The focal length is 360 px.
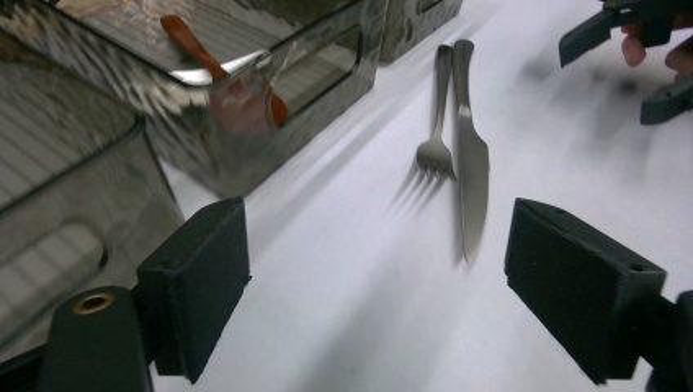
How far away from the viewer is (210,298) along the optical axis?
76 millimetres

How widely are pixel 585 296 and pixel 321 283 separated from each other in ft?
0.395

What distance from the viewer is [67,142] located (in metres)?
0.204

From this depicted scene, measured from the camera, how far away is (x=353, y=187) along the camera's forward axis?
211 millimetres

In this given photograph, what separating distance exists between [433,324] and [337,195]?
8.6cm

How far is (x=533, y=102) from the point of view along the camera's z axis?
0.282 meters

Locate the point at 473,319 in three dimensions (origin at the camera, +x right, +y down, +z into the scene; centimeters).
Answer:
(6.0, 5.9, 16.9)

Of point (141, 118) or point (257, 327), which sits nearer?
point (141, 118)

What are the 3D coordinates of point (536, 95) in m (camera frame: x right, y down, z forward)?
(0.155, -0.082, 0.288)

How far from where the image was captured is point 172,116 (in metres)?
0.158

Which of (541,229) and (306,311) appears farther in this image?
(306,311)

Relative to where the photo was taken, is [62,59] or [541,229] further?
[62,59]

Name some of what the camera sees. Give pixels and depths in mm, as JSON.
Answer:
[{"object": "fork", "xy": [438, 123], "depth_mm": 248}]

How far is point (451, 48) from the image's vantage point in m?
0.316

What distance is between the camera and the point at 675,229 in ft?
0.702

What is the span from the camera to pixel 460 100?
0.265 m

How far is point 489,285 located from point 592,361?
4.49 inches

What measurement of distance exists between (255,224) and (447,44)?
9.77 inches
